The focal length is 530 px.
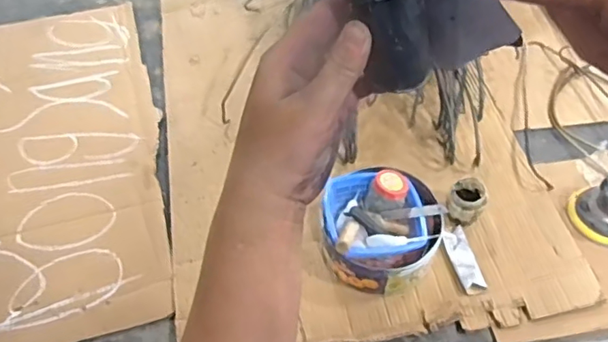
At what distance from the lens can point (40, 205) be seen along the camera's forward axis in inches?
36.31

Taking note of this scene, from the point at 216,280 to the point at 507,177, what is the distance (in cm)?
76.4

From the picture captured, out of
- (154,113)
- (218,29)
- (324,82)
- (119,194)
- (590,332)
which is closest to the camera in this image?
(324,82)

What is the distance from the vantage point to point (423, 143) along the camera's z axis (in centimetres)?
99.5

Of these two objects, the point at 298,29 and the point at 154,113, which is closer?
the point at 298,29

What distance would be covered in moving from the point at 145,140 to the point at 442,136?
0.565 meters

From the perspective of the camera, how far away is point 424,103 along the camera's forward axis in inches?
41.10

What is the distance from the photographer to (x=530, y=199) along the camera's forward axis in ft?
2.979

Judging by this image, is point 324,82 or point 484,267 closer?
point 324,82

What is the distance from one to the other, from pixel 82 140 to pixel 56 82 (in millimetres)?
176

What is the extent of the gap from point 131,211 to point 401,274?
47.3 centimetres

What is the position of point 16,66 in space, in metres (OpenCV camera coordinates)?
(-0.602, -0.219, 1.111)

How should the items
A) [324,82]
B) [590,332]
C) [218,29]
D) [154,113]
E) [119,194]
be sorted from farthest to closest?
[218,29], [154,113], [119,194], [590,332], [324,82]

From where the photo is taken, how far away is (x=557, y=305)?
31.44 inches

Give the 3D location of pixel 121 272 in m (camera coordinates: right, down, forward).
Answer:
(-0.296, 0.165, 0.862)

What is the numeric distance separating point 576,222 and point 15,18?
1.258 metres

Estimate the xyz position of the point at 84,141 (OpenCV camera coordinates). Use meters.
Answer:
(-0.412, -0.055, 0.998)

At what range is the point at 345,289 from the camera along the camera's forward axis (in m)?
0.831

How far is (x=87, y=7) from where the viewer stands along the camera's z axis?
123.2 centimetres

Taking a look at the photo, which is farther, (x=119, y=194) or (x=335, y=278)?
(x=119, y=194)

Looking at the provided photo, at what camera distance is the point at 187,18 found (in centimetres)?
120.9

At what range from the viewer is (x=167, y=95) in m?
1.074

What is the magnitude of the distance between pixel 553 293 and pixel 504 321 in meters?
0.089
